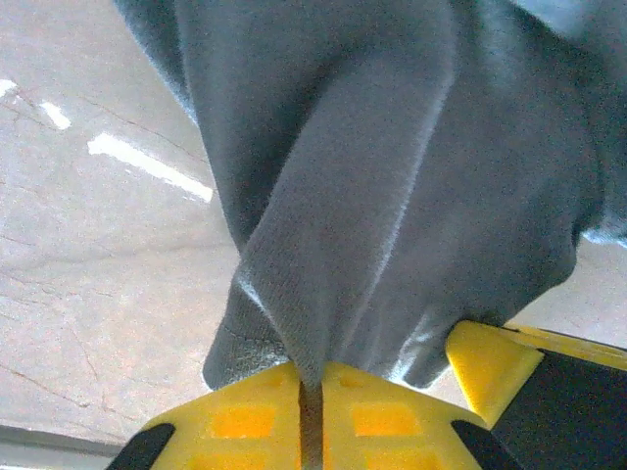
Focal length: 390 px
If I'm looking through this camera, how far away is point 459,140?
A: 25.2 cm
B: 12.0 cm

B

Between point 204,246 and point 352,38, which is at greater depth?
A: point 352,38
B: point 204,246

B

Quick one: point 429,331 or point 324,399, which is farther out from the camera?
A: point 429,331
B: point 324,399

A

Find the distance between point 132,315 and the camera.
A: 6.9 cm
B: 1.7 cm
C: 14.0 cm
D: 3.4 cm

C

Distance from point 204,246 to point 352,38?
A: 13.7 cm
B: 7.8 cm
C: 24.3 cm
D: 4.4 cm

B

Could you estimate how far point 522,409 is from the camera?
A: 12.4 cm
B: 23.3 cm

A

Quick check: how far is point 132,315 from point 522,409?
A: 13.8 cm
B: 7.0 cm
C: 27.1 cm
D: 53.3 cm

A

